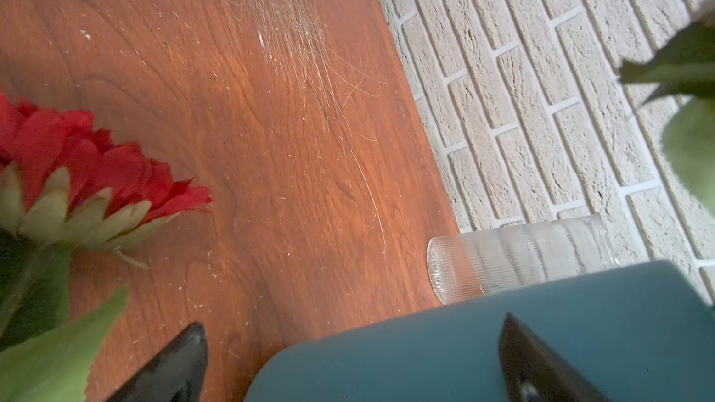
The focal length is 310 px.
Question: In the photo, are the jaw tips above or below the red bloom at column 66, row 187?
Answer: below

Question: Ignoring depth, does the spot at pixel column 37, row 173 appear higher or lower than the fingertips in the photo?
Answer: higher

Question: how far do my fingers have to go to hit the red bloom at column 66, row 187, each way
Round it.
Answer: 0.10 m left, 0.03 m up, 0.03 m forward

